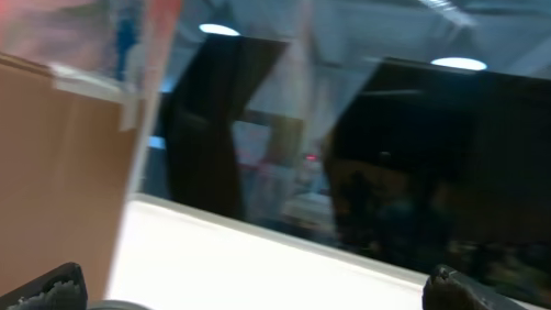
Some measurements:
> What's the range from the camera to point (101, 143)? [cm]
~71.5cm
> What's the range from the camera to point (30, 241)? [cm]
~59.5cm
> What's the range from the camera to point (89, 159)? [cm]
~69.4cm
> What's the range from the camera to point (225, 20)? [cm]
~85.0cm
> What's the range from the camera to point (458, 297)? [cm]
~8.1cm
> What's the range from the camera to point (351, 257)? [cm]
~74.2cm
